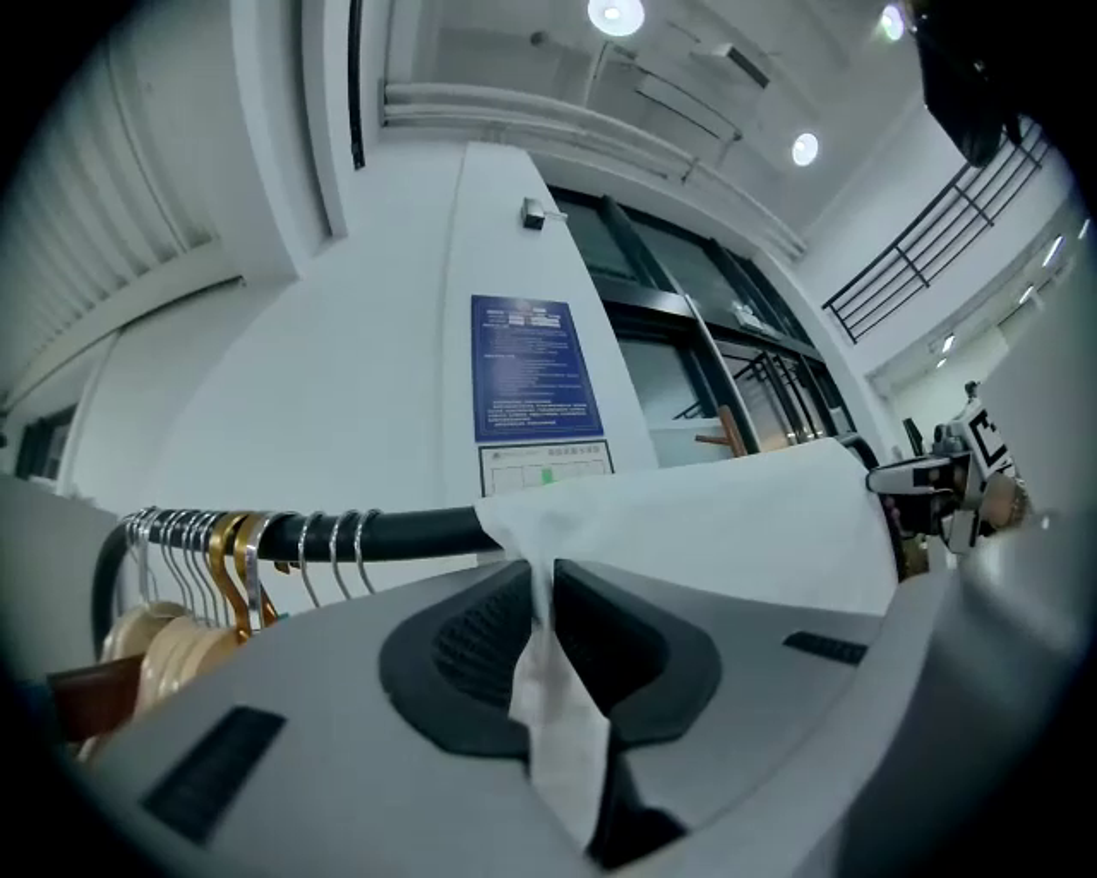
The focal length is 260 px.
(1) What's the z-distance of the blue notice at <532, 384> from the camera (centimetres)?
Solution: roughly 61.1 cm
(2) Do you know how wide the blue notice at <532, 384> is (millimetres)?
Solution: roughly 282 mm
